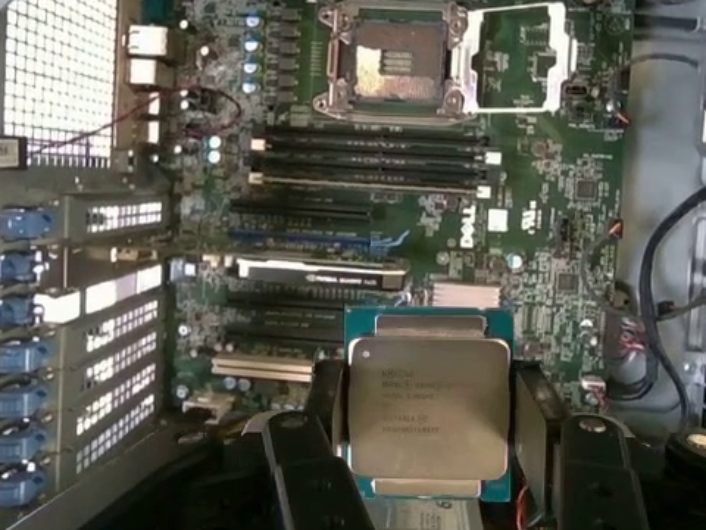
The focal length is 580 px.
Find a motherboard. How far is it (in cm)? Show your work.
Location: (397, 119)
Opposite edges: (162, 163), (620, 169)
Apparent size = √((620 - 162)² + (169 - 163)²) = 458 px
Physical size ≈ 29.2 cm
Depth = focal length × physical size / apparent size = 580 × 29.2 / 458 = 37.0 cm
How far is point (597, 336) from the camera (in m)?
0.364
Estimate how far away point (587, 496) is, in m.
0.085
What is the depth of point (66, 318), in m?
0.277
